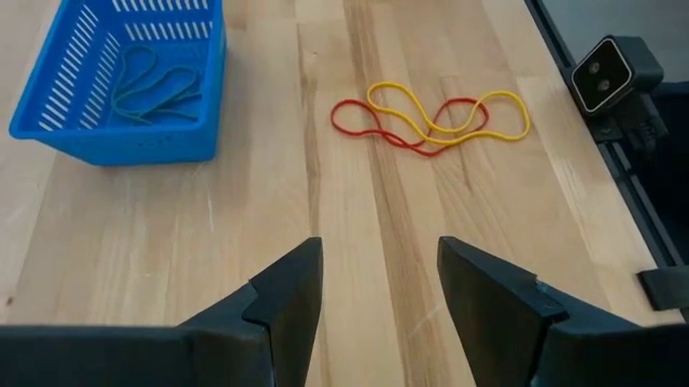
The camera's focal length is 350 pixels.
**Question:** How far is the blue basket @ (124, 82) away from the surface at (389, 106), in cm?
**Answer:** 22.1

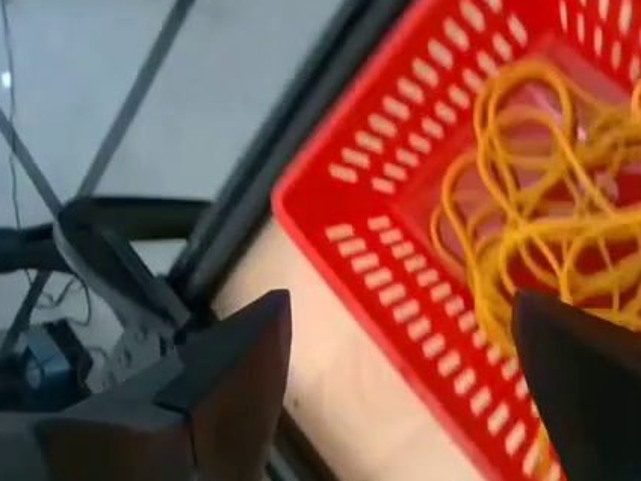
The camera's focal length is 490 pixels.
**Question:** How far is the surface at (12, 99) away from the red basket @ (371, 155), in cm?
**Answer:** 226.8

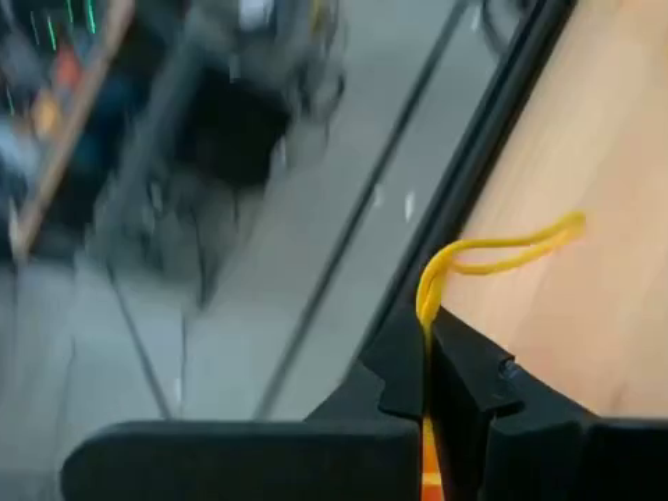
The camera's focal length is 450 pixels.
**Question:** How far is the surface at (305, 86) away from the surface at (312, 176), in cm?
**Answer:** 64.0

